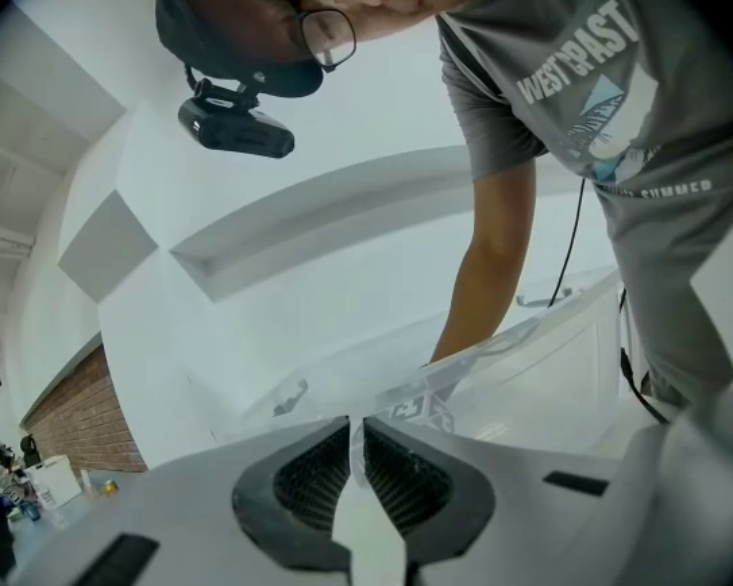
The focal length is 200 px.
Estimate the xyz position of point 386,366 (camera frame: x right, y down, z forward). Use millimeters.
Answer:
(58, 206, 547)

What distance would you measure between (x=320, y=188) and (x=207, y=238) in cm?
33.2

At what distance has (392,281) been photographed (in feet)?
1.895

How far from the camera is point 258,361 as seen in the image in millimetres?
539

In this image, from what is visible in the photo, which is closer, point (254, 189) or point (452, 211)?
point (254, 189)

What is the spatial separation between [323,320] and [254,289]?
229 millimetres

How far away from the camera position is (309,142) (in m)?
0.447

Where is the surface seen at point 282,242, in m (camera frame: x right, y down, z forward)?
(-0.246, -0.153, 0.574)

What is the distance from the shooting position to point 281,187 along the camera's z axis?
43.3 centimetres

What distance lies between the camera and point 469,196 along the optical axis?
0.605 m

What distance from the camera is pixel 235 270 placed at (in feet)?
1.837

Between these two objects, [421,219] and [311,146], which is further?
[421,219]

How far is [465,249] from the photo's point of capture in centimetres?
59.3

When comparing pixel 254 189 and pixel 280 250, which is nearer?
pixel 254 189

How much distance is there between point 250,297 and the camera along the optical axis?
556mm

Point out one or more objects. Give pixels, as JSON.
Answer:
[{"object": "clear plastic bin", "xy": [563, 358]}]

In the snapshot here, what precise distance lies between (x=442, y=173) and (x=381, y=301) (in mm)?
442

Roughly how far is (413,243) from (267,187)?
414mm
